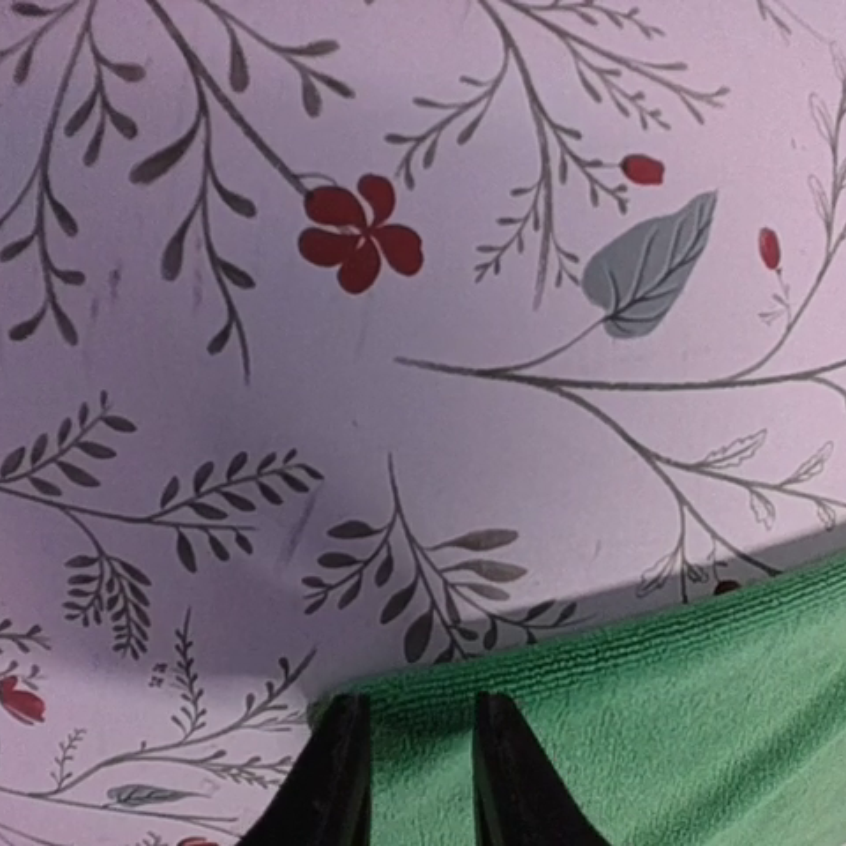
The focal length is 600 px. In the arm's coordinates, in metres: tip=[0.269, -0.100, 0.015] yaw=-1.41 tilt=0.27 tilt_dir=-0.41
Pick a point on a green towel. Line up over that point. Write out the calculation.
Green towel: at (781, 712)
Where the gripper would land: (416, 692)
Gap right in the picture ≈ 0.090 m
Gap up in the picture ≈ -0.027 m
Picture right, in the arm's axes = (cos(yaw), sin(yaw)) = (cos(-1.41), sin(-1.41)) = (0.160, -0.987)
Picture up, in the arm's axes = (-sin(yaw), cos(yaw)) = (0.987, 0.160)
Move = gap right * picture right + gap up * picture up = 0.090 * (0.160, -0.987) + (-0.027) * (0.987, 0.160) = (-0.012, -0.093) m
Target = tip + move = (0.269, -0.100) + (-0.012, -0.093) = (0.257, -0.193) m
Distance to move = sqrt((-0.012)^2 + (-0.093)^2) = 0.094 m
Lined up before the move (within 0.02 m)? 0.094 >= 0.02, so no
